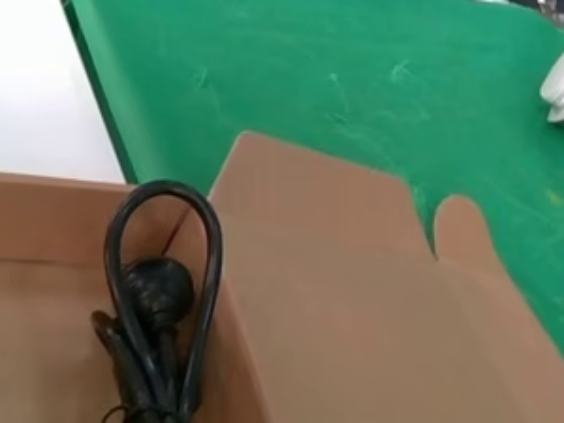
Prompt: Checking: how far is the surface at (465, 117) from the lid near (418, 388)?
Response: 0.304 meters

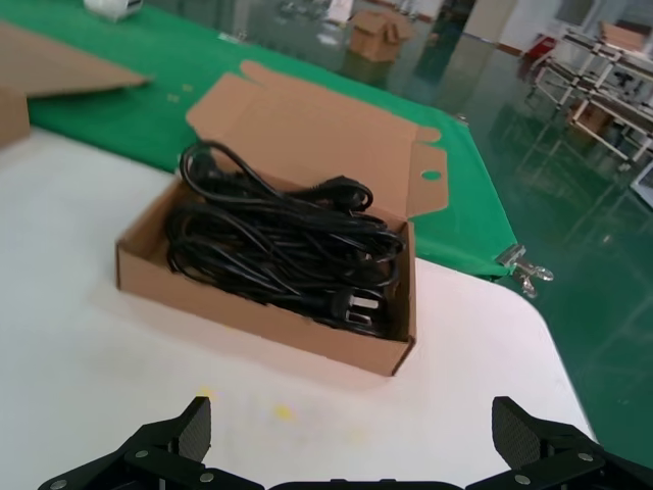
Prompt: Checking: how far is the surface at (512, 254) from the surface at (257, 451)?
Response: 0.408 meters

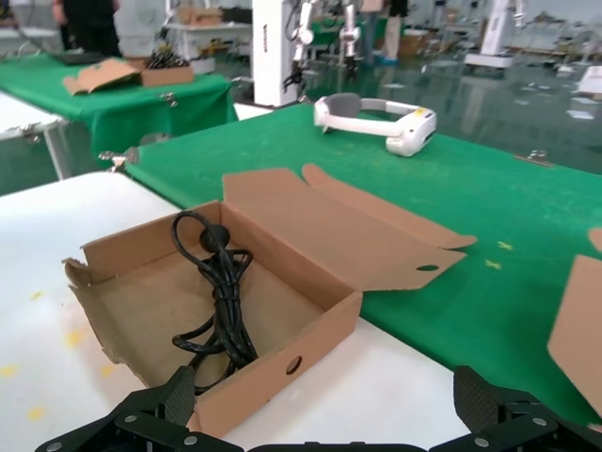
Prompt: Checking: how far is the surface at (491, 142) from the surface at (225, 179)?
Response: 2.967 meters

